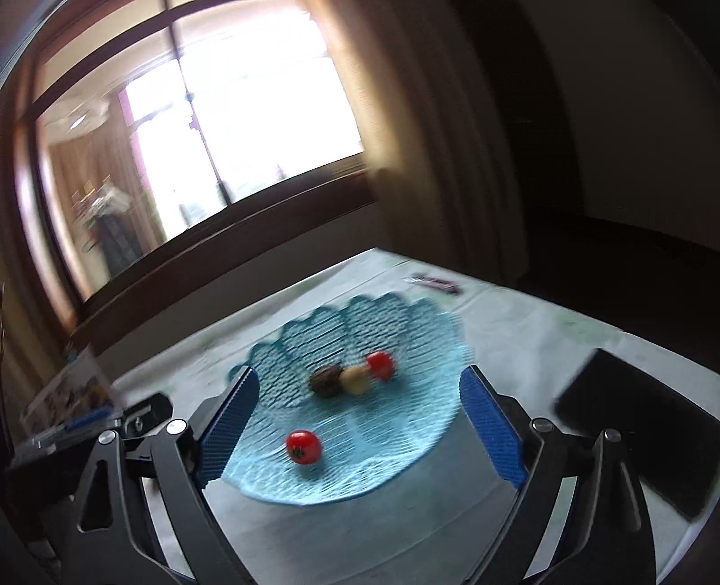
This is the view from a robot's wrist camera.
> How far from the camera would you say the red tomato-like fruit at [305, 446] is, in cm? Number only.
18.0
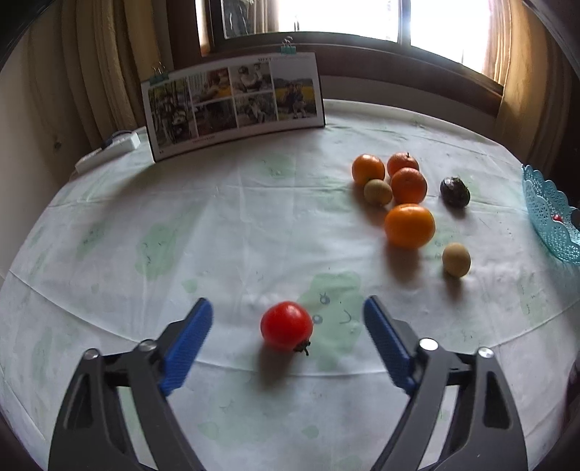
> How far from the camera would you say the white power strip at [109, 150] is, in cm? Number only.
34.3
